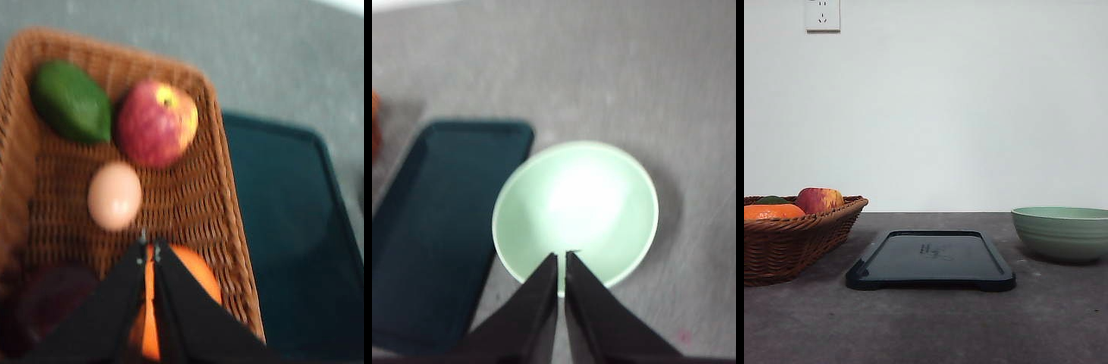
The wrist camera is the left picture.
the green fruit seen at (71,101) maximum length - 8.6 centimetres
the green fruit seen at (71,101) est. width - 5.5 centimetres
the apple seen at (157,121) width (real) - 6.9 centimetres
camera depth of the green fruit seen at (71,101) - 32.1 centimetres
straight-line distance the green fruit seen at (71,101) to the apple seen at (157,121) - 7.2 centimetres
